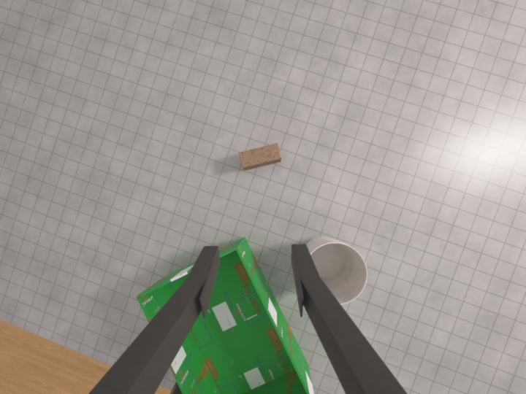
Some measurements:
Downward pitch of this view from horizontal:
87°
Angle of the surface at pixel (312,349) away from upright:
90°
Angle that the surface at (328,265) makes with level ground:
0°
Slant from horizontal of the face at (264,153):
0°
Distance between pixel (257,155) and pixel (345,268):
9.4 inches
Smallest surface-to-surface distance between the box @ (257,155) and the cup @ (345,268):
5.7 inches
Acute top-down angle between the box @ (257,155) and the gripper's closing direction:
12°
